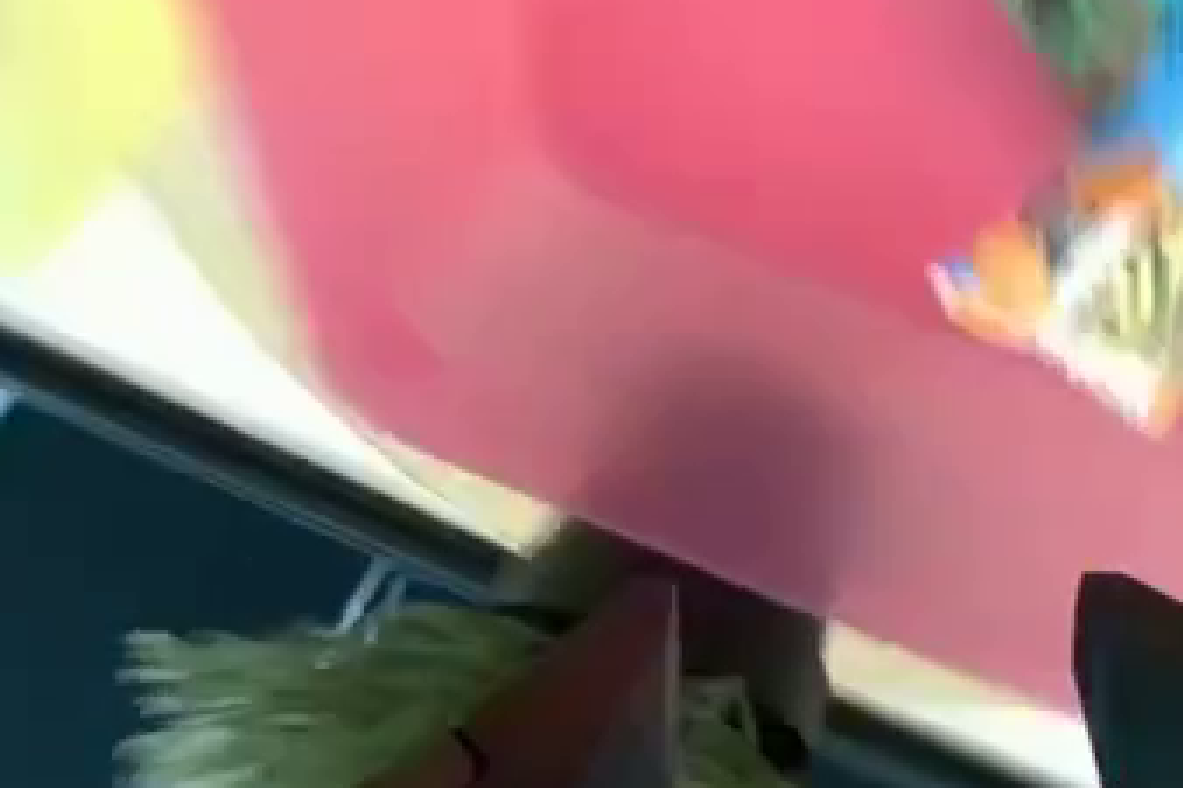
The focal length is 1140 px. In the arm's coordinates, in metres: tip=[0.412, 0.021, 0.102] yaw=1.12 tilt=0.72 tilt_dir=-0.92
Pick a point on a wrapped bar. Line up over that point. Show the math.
Wrapped bar: at (1177, 106)
Spot straight below the gripper: (1068, 77)
Gap right in the picture: about 0.015 m
Gap up in the picture: about 0.007 m, after correcting for the viewing angle (in raw pixels, the point is below the landing spot)
Picture right, in the arm's axes = (cos(yaw), sin(yaw)) = (cos(1.12), sin(1.12)) = (0.436, 0.900)
Picture up, in the arm's axes = (-sin(yaw), cos(yaw)) = (-0.900, 0.436)
Move = gap right * picture right + gap up * picture up = 0.015 * (0.436, 0.900) + 0.007 * (-0.900, 0.436) = (0.000, 0.017) m
Goal = tip + move = (0.412, 0.021) + (0.000, 0.017) = (0.412, 0.038) m
Length of the move = sqrt(0.000^2 + 0.017^2) = 0.017 m
Lined up before the move (within 0.02 m)? 0.017 < 0.02, so yes
